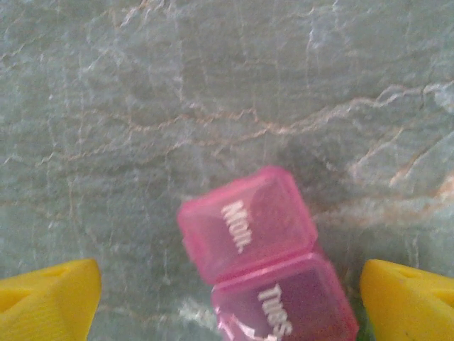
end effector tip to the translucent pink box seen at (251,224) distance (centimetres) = 2.0
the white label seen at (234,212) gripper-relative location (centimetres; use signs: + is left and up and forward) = (-0.1, +2.2, +0.4)
